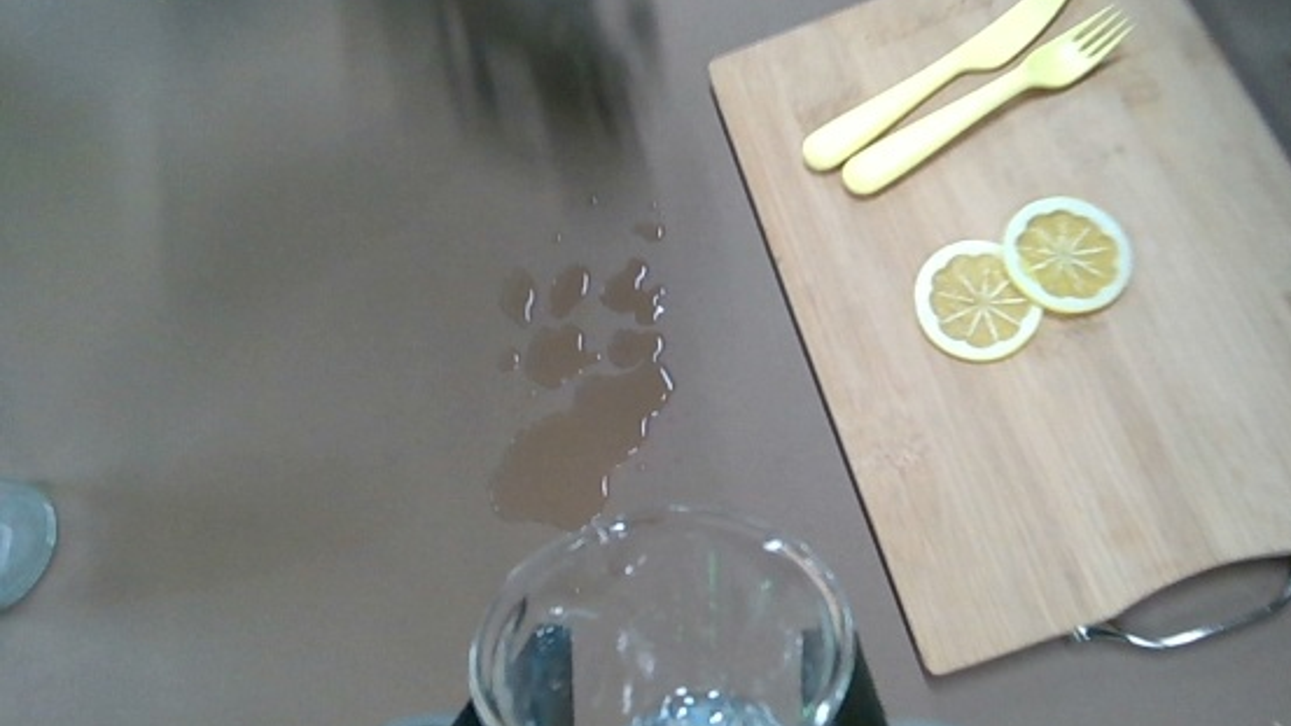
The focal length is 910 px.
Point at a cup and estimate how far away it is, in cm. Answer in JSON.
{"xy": [661, 659], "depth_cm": 21.0}
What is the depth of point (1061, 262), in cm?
40.9
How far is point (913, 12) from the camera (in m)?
0.474
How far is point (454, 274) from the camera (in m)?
0.489
